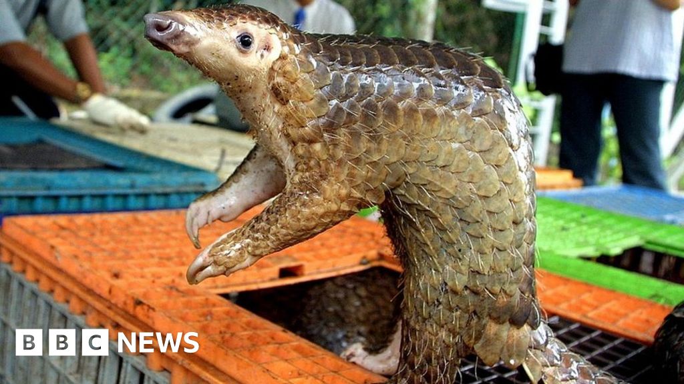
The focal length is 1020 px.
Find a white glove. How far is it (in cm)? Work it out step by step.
Pixel: (115, 113)
Edge pixels: (84, 103), (148, 126)
Size in the image = √((148 − 84)² + (126 − 103)²) = 68 px
Actual size ≈ 18.0 cm
Distance from the camera = focal length × actual size / size in the image = 1020 × 18.0 / 68 = 270.0 cm
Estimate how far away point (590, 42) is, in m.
2.629
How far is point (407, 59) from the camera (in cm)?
116.6
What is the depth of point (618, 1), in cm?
259.4
